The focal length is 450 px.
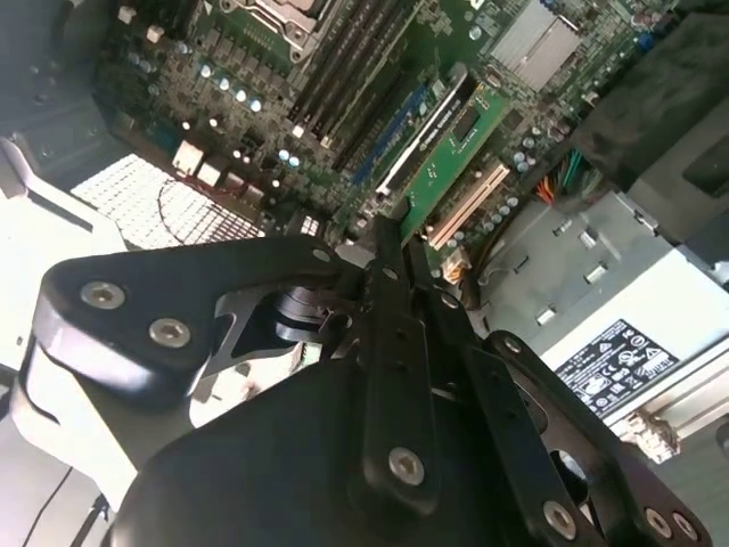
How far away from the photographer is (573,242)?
0.291m

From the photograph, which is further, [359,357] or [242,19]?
[242,19]

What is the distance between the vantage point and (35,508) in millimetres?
1558

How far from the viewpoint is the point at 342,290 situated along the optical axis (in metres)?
0.120

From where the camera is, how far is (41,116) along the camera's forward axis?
254mm

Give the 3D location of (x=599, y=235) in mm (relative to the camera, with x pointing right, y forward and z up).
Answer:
(144, 273, 21)

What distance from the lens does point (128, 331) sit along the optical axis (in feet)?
0.236

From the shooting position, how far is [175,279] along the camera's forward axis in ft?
0.283

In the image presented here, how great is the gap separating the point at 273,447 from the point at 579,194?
0.278 meters

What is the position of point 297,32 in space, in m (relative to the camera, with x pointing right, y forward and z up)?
(-0.044, 0.305, 0.161)

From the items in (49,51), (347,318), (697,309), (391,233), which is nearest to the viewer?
(347,318)

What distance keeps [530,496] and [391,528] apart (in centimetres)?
2.3

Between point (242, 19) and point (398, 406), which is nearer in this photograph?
point (398, 406)

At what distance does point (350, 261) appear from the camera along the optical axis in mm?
132

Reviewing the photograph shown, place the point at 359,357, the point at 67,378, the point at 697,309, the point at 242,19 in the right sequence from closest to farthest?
the point at 67,378 < the point at 359,357 < the point at 697,309 < the point at 242,19

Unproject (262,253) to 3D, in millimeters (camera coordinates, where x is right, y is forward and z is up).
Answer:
(-24, 106, 4)

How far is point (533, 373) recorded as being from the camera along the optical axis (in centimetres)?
11.4

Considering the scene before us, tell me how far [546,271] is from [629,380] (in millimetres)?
81

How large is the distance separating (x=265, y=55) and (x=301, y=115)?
4.7 cm

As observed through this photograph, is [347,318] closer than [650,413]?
Yes

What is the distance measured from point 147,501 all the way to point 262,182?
0.330 m

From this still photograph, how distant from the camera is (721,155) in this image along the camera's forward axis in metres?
0.207

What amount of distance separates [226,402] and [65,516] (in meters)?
1.546
